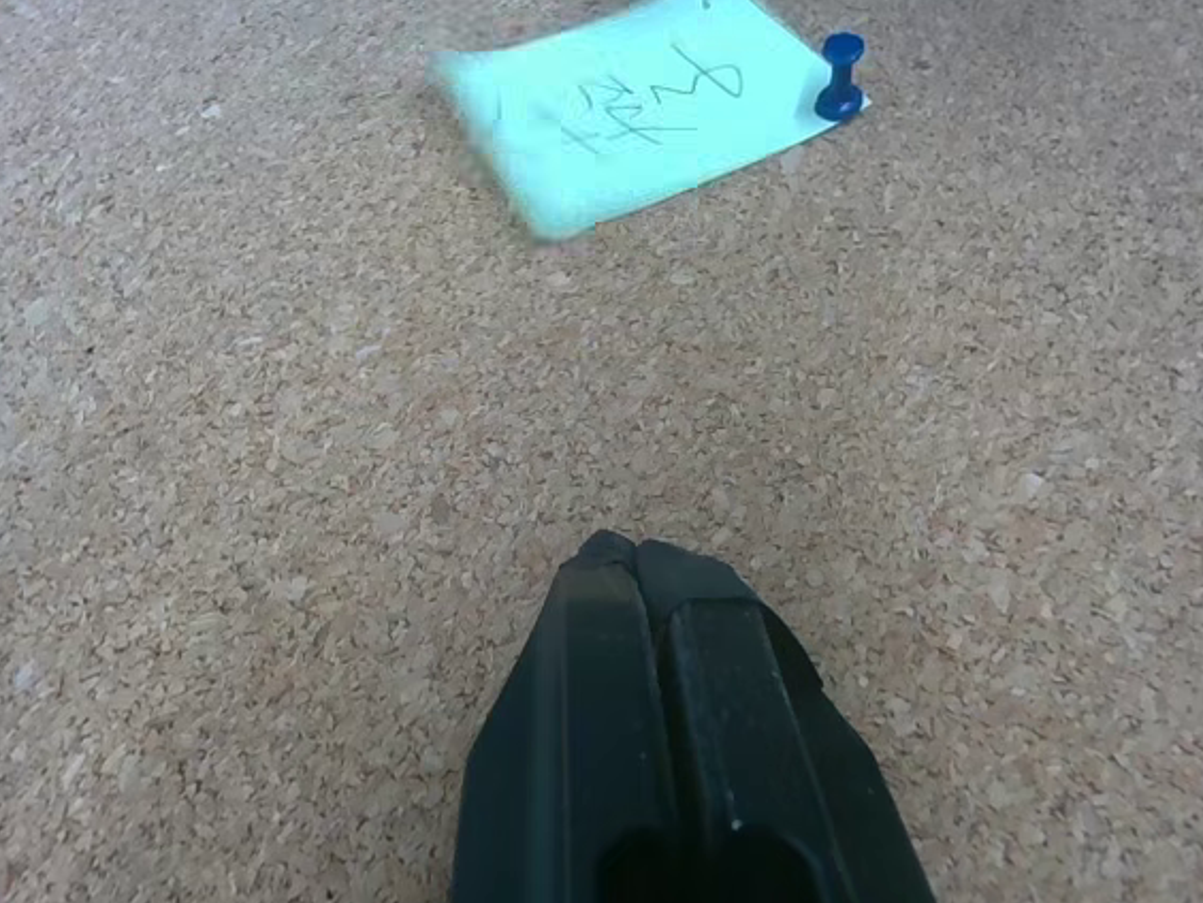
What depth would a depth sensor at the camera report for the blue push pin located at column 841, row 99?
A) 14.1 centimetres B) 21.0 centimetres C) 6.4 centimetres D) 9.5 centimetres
A
